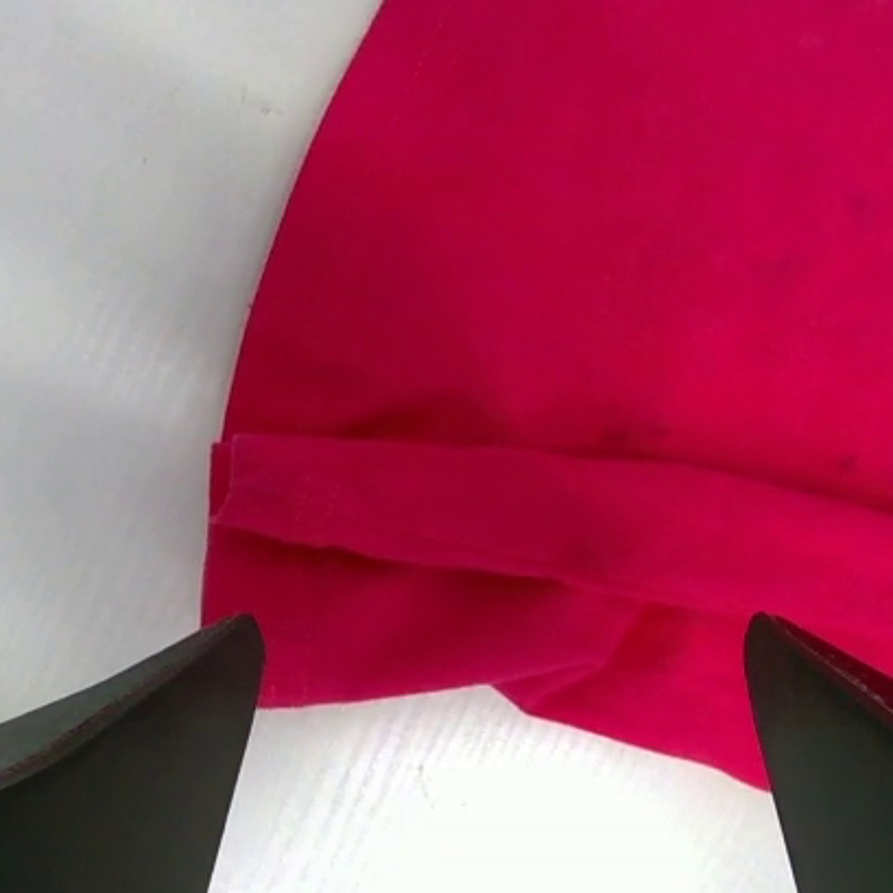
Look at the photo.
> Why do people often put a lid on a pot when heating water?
A lid traps heat, so the water boils faster and uses less energy.
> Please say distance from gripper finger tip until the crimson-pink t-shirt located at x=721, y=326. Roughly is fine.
about 105 millimeters
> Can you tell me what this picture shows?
A piece of crimson-pink fabric with a fold across it lies on a white surface, with two dark gripper fingers at the lower edges.
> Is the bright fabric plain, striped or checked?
Plain
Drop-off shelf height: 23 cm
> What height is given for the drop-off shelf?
23 cm
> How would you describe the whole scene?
A crimson-pink cloth, possibly a garment, is spread over a pale surface with a folded band running across it. Two dark gripper fingers reach in from the bottom left and bottom right. The bottom of the white surface is brightly lit, while the left side looks greyer.
